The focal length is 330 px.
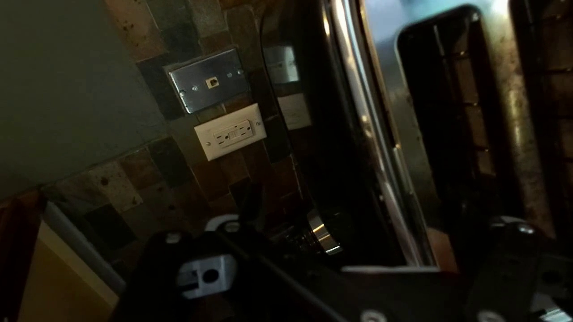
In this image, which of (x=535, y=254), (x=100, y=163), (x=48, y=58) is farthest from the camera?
(x=100, y=163)

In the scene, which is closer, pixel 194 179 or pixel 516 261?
pixel 516 261

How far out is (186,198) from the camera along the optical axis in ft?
2.081

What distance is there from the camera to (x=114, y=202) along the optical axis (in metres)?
0.577

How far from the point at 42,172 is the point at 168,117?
0.205m

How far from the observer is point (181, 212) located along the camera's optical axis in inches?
25.41

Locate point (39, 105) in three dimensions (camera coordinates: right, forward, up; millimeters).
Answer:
(-352, 464, 80)

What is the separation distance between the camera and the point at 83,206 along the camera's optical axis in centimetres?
55.8

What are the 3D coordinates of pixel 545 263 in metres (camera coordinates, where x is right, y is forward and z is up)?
(0.085, 0.109, -0.034)

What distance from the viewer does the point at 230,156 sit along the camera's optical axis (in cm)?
62.9

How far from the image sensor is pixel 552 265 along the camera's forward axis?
11.2 centimetres

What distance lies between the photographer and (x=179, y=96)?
0.534 metres

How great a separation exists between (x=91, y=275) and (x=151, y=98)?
1.075 feet

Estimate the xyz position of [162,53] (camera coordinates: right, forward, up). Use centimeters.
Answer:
(-19.0, 49.5, 16.4)

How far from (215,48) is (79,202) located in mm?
342

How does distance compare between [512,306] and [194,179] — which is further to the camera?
[194,179]

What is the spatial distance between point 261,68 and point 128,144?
255 millimetres

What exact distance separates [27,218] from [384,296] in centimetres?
56.4

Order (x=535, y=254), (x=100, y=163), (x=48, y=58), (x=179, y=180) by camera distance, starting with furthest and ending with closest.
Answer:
(x=179, y=180) → (x=100, y=163) → (x=48, y=58) → (x=535, y=254)

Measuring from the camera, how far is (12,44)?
421 mm

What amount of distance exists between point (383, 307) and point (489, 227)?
77 millimetres

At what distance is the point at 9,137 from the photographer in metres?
0.468

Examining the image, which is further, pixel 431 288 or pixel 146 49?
pixel 146 49
